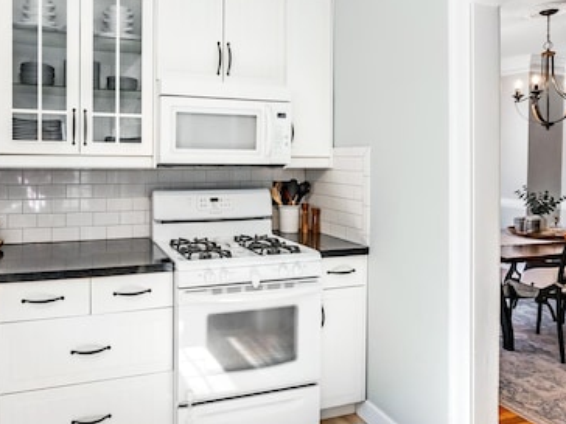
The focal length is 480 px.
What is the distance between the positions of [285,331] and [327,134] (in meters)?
1.18

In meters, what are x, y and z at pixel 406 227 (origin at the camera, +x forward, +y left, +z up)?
(2.39, -0.56, -0.06)

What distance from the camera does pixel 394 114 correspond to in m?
2.41

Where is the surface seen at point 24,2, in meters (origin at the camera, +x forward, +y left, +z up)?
(2.02, 1.22, 0.99)

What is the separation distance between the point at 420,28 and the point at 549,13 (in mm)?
2440

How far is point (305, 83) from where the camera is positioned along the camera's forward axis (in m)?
2.77

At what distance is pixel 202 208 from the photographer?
2.73 meters

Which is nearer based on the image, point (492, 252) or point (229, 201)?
point (492, 252)

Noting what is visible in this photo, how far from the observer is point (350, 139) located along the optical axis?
2763 millimetres

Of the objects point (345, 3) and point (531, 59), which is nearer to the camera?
point (345, 3)

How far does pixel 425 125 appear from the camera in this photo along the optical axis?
2.23 meters

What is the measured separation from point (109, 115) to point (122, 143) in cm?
15

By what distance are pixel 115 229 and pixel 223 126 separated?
2.84 feet

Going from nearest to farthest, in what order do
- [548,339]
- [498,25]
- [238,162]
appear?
[498,25] < [238,162] < [548,339]

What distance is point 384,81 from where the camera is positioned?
2.46 m

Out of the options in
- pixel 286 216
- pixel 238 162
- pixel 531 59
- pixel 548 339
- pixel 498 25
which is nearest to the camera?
pixel 498 25

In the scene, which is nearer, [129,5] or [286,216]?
[129,5]

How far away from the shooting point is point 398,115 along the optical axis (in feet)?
7.83

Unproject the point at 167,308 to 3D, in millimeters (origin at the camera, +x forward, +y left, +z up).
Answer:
(2166, 536, -438)

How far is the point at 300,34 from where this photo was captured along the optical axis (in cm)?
273

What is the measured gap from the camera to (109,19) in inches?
87.4

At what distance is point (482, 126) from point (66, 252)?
1942 millimetres

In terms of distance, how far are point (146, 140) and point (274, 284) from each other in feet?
3.16
